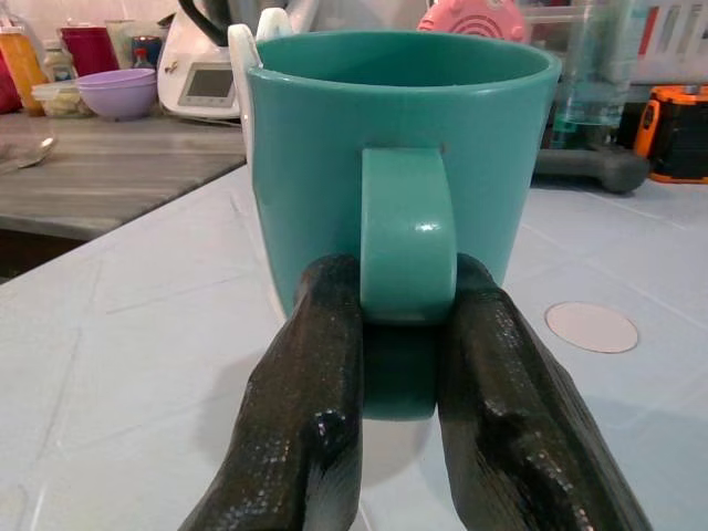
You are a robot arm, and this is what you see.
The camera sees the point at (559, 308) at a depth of 26 centimeters.
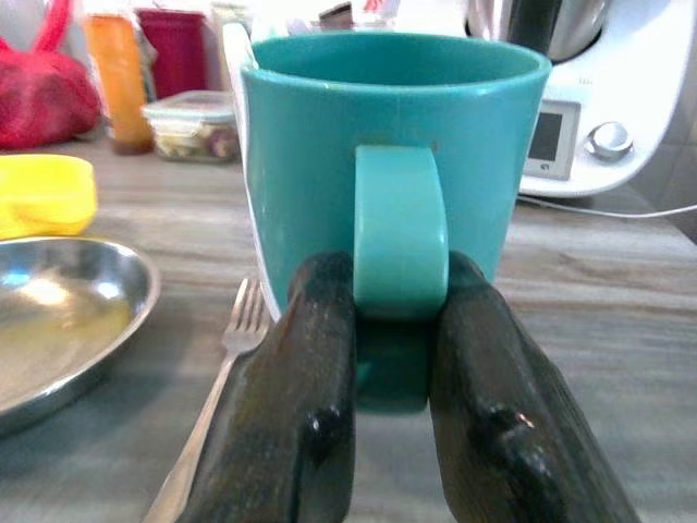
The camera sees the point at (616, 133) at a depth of 41 centimeters.
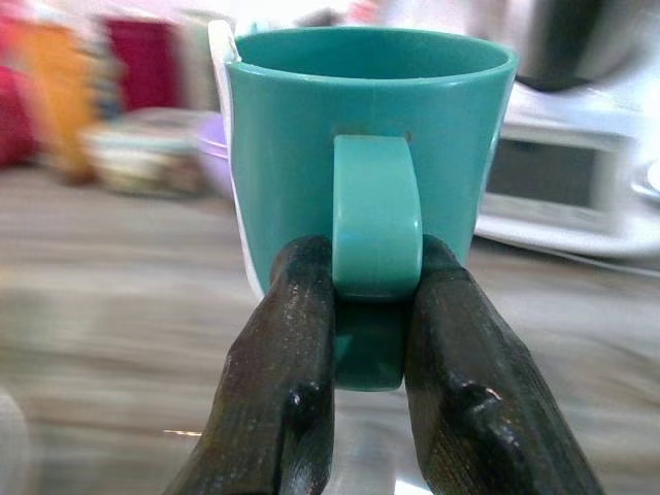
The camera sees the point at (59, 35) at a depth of 39 centimeters.
